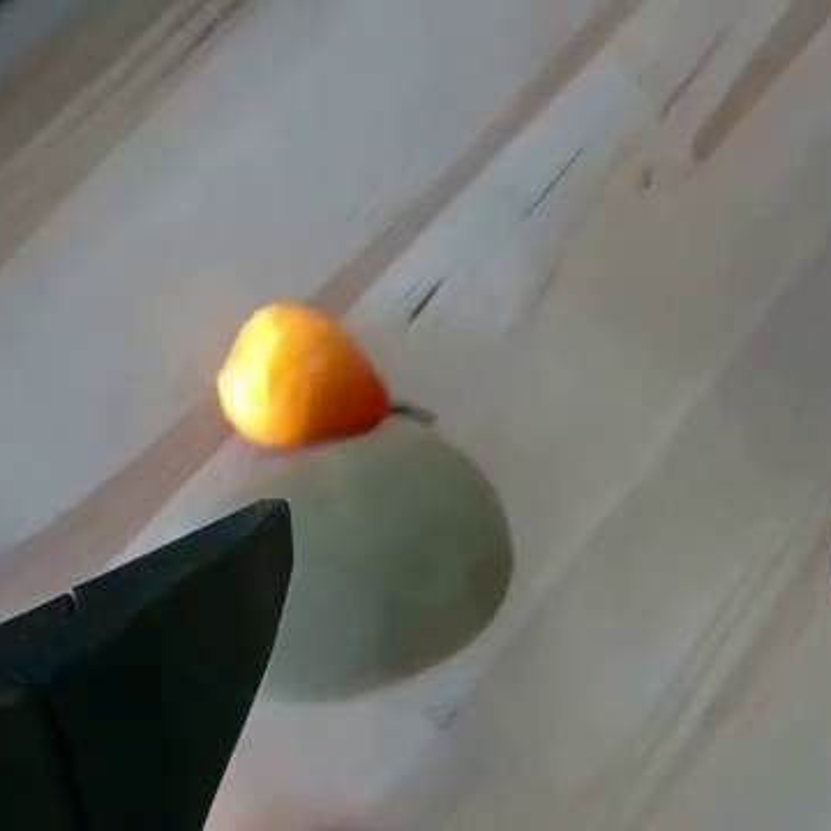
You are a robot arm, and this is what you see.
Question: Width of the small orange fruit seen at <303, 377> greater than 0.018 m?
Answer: yes

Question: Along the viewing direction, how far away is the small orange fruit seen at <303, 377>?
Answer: It's about 0.153 m away.

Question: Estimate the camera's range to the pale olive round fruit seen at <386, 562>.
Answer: About 0.140 m from the camera.

